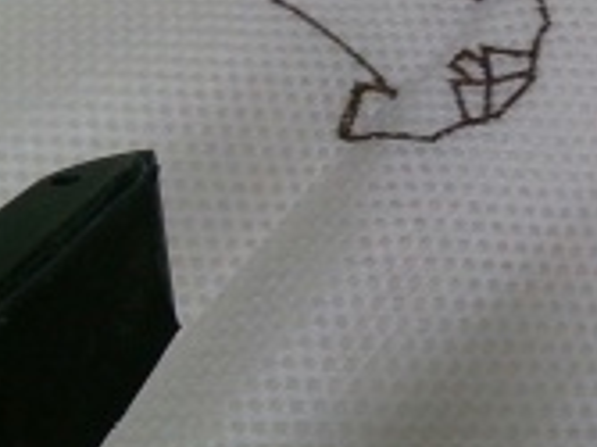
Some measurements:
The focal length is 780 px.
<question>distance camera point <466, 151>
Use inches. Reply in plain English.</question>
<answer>Roughly 7.0 inches.</answer>
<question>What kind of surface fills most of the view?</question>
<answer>A pale, textured fabric-like surface with a pattern of small dimples fills most of the view.</answer>
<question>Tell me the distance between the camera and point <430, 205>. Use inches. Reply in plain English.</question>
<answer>The camera is 6.9 inches from point <430, 205>.</answer>
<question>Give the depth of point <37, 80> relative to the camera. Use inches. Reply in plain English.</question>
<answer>I'd say 7.8 inches.</answer>
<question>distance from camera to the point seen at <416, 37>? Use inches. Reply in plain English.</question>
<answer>Estimated at 7.3 inches.</answer>
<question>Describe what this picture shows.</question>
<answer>A black, angular gripper part reaches in from the left over a whitish dimpled fabric that has a dark brown line design near the top right.</answer>
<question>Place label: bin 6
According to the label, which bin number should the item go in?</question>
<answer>Bin 6</answer>
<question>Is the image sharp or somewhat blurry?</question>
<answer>The image is somewhat blurry and low in resolution.</answer>
